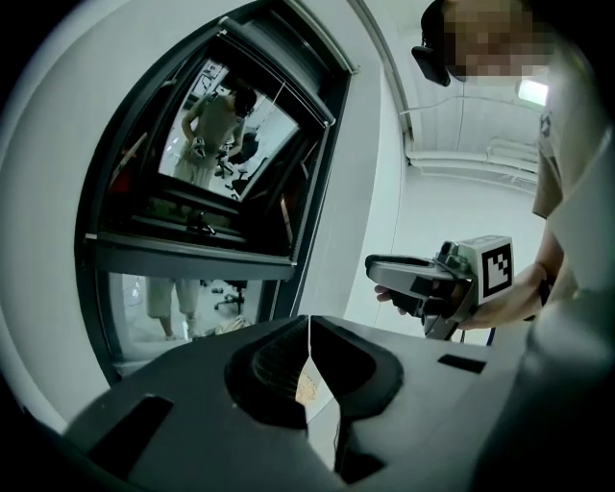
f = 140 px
* **nearer the camera, pixel 234,212 or pixel 369,195:** pixel 369,195
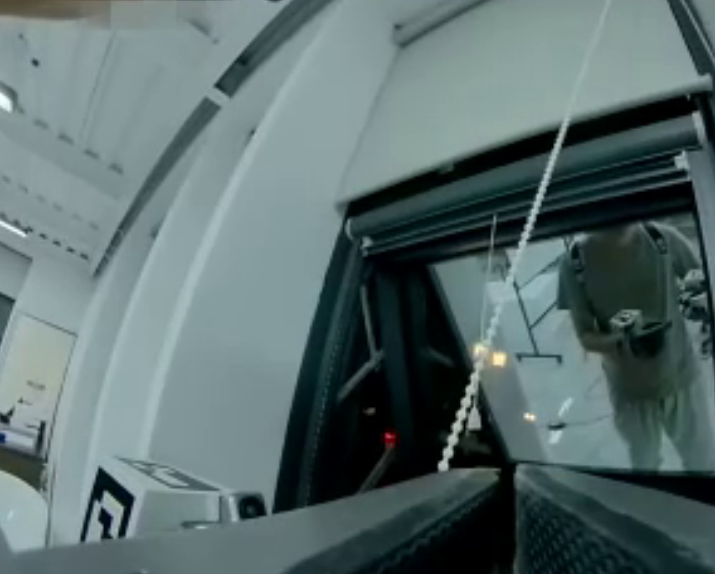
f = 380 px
* **nearer the camera, pixel 509,101 or pixel 157,222:** pixel 509,101
